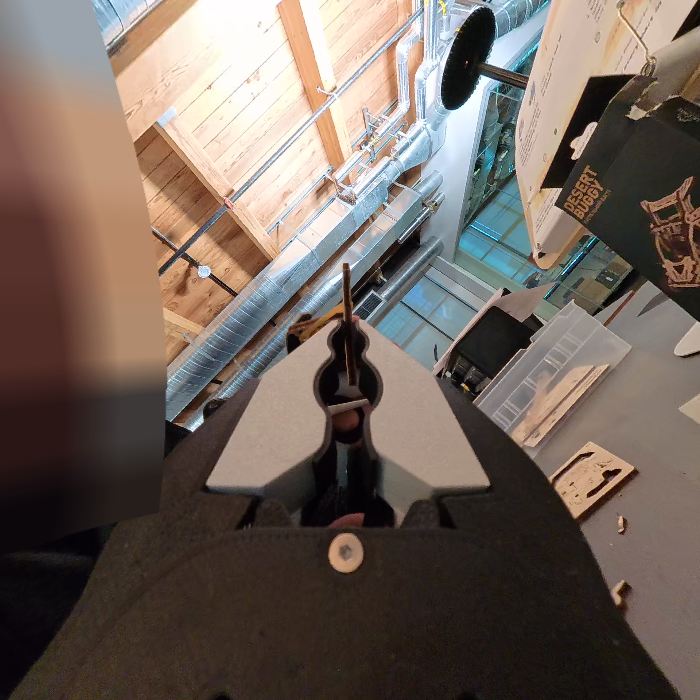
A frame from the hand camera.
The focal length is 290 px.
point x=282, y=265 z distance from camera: 3.1 m
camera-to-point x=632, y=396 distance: 0.3 m
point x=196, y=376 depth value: 3.1 m
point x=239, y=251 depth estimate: 3.2 m
